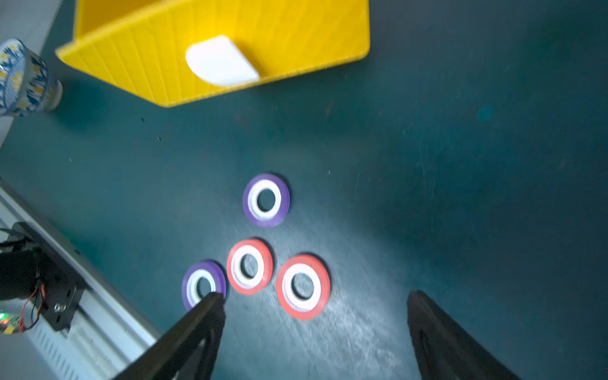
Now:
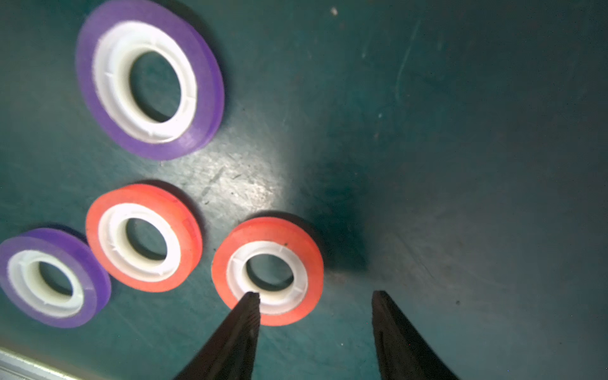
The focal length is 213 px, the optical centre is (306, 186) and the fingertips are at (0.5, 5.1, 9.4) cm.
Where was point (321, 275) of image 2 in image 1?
[327, 285]
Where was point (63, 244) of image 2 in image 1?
[214, 268]
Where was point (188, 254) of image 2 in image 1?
[266, 273]
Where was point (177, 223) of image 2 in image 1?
[264, 256]
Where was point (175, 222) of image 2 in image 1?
[264, 256]
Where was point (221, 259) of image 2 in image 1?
[280, 276]
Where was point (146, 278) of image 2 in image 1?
[244, 286]
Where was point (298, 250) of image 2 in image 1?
[316, 271]
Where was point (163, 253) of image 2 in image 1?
[253, 275]
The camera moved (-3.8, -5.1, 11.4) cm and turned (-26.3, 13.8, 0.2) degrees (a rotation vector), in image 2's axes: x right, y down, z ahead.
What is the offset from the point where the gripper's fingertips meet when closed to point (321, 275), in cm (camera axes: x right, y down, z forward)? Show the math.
In image 1: (327, 285)
Lens distortion: small
Corrected for the turn = (327, 285) rotated by (26.3, -13.8, -0.2) degrees = (275, 181)
Shift in y = 181 - 275 = -94 px
Pixels from centre = 181 - 186 = -5 px
Depth = (focal length * move down - pixels from centre * move ahead) / shift = (213 * (-5.1) - (-5) * 11.4) / (-94) = (-1086.3 - (-57)) / (-94) = -1029.3 / (-94) = 10.9 cm
Right of the camera: about 0.8 cm
Down from the camera: about 4.3 cm
Offset = (right, down, depth) - fingertips = (0.8, 4.3, 10.9) - (0.5, 5.1, 9.4) = (0.3, -0.8, 1.5) cm
Between the fingers? no
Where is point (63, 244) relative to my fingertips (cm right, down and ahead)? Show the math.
In image 1: (214, 268)
Lens distortion: small
Corrected for the turn = (214, 268) rotated by (26.3, -13.8, -0.2) degrees = (154, 171)
Shift in x = 154 - 63 = 91 px
Pixels from centre = 154 - 306 = -152 px
Depth = (focal length * move right - pixels from centre * move ahead) / shift = (213 * (-3.8) - (-152) * 11.4) / 91 = (-809.4 - (-1732.8)) / 91 = 923.4 / 91 = 10.1 cm
Right of the camera: about -11.6 cm
Down from the camera: about 2.6 cm
Offset = (right, down, depth) - fingertips = (-11.6, 2.6, 10.1) - (0.5, 5.1, 9.4) = (-12.1, -2.5, 0.7) cm
Between the fingers? no
